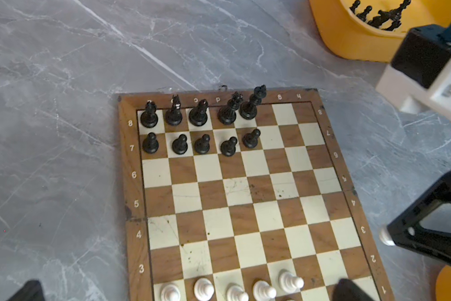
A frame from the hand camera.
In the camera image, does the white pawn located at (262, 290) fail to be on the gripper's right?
no
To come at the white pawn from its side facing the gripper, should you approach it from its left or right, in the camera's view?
left
